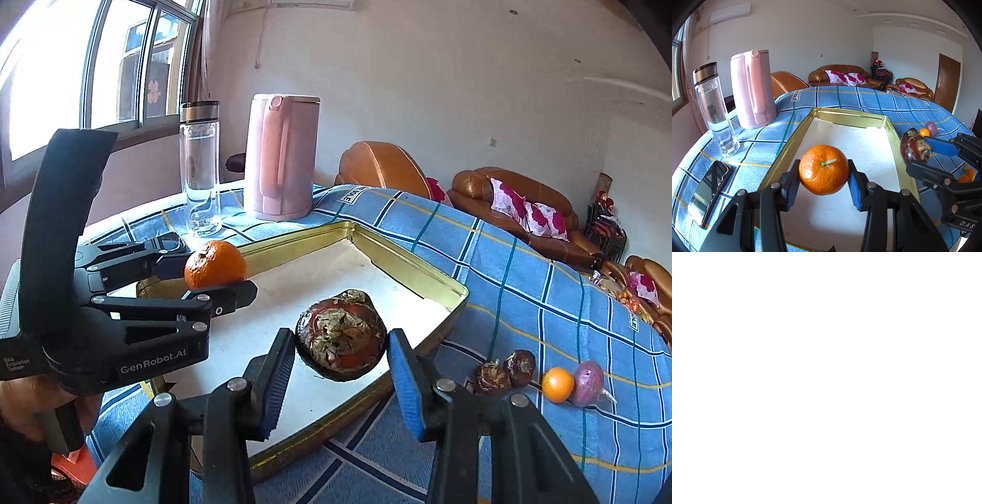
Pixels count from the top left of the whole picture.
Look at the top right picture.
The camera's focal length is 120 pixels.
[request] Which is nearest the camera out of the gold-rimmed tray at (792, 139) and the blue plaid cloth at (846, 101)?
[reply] The gold-rimmed tray.
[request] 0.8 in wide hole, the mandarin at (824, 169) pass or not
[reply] No.
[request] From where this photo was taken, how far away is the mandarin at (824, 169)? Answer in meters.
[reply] 0.087 m.
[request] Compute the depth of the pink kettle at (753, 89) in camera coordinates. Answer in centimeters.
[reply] 22.2 cm.
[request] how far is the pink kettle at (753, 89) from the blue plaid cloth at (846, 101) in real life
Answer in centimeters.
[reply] 29.9 cm.
